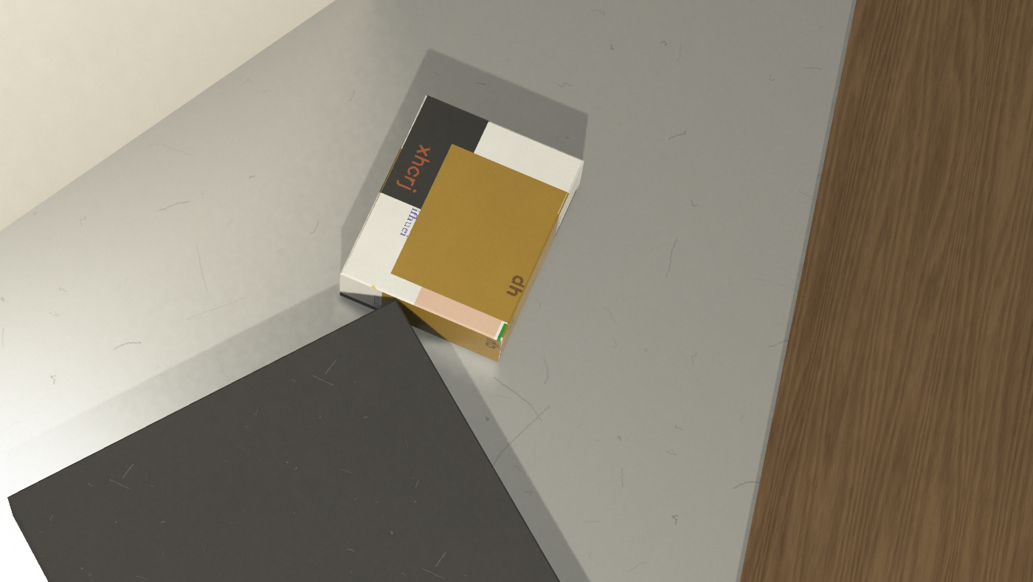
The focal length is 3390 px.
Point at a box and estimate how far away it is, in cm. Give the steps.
Location: (461, 227)
Endpoints: (414, 327), (505, 128)
Span in pixels = √((505 - 414)² + (327 - 128)²) = 219 px
Real span ≈ 9.5 cm
Depth = focal length × real span / span in pixels = 3390 × 9.5 / 219 = 147.1 cm
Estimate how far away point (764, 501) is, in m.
2.426
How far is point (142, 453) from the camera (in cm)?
140.6
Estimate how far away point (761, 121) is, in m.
1.505
